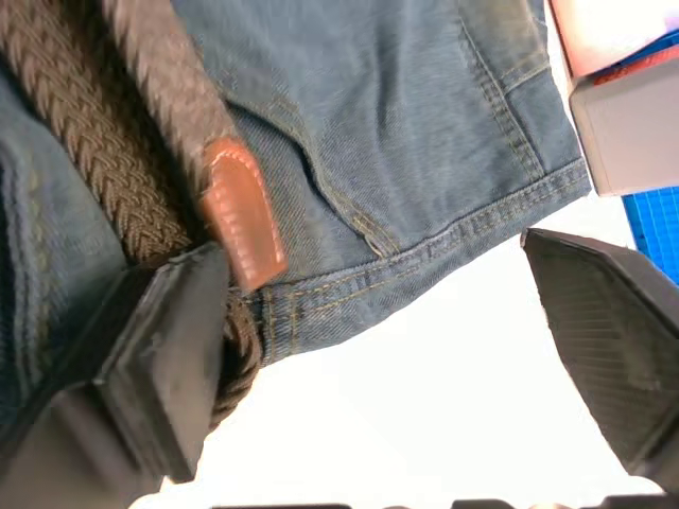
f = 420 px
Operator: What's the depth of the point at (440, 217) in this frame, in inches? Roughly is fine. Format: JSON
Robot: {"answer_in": 8}
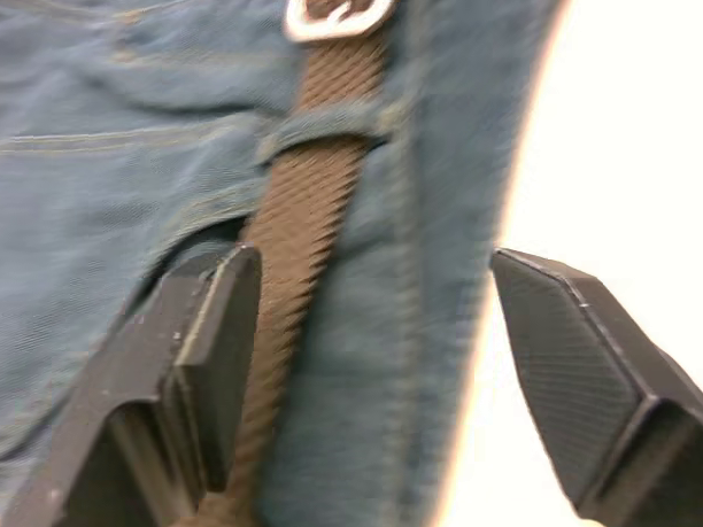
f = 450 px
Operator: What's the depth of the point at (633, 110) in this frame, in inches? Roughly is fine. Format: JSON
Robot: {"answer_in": 5}
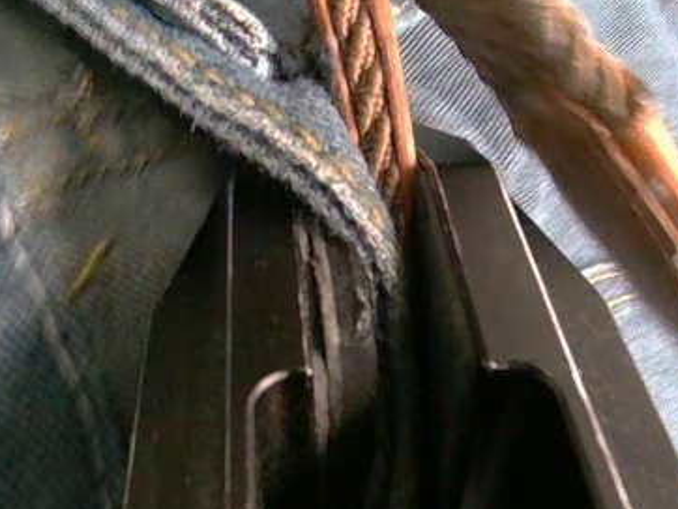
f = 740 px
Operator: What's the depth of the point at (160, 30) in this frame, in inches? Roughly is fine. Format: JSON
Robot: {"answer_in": 3}
